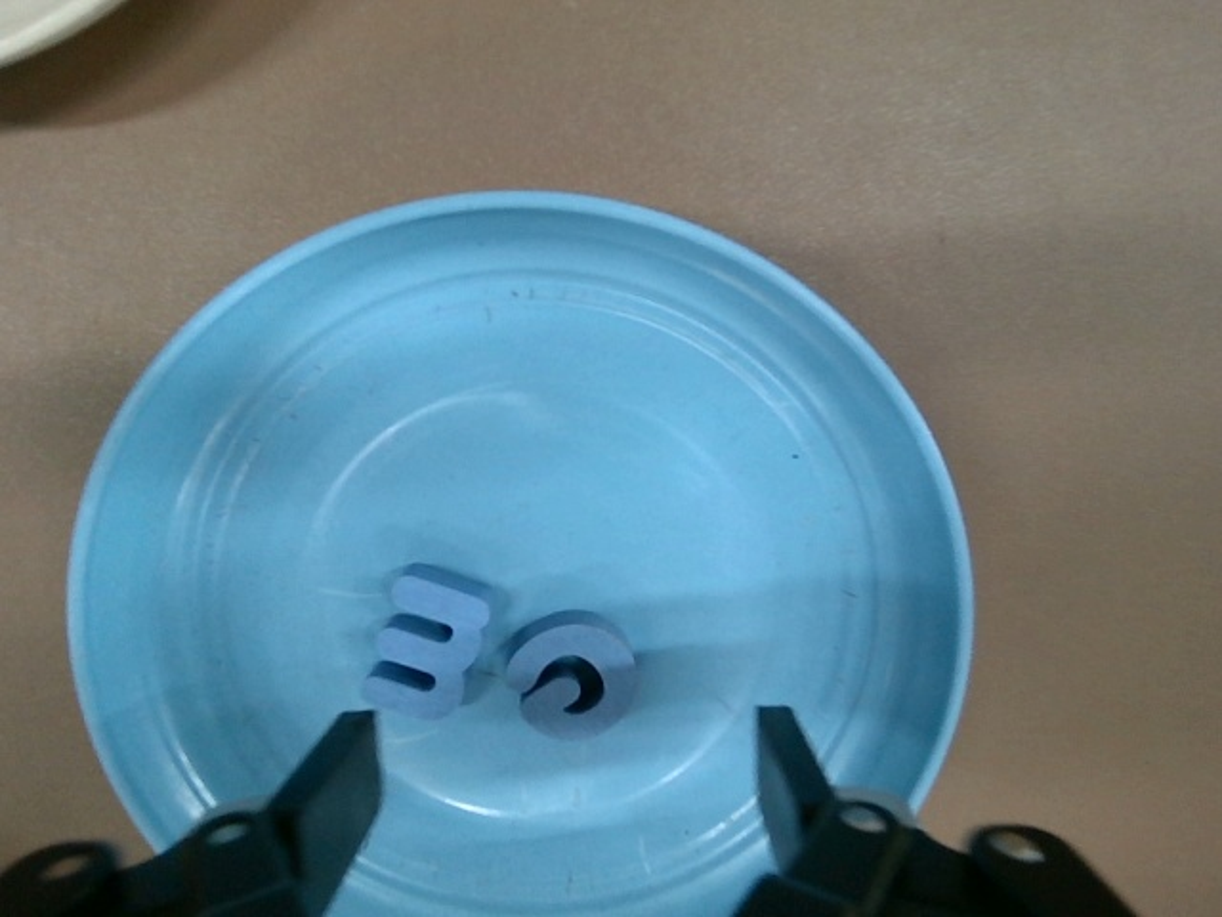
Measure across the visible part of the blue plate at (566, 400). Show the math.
Physical span ~ 18.9 cm
Edges: (73, 554), (967, 554)
Span in pixels = 967 - 73 = 894 px
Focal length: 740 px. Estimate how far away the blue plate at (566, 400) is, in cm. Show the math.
Distance = focal length * physical span / span in pixels = 740 * 18.9 / 894 = 15.6 cm
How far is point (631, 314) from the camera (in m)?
0.16
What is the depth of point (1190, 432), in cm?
18.4
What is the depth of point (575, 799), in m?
0.20
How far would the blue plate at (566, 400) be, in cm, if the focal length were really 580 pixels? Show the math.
Distance = focal length * physical span / span in pixels = 580 * 18.9 / 894 = 12.3 cm
